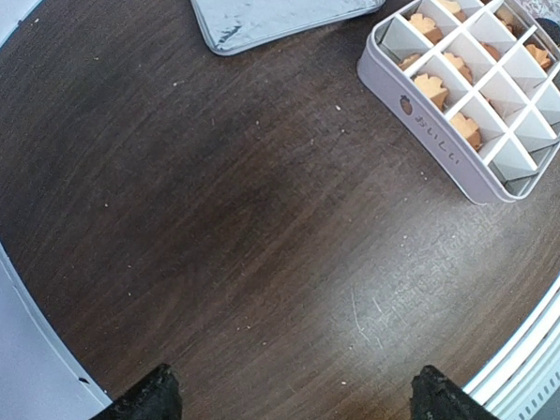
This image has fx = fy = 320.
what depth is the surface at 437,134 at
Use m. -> 0.226 m
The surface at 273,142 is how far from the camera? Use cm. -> 26.6 cm
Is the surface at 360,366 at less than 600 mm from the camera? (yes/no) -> Yes
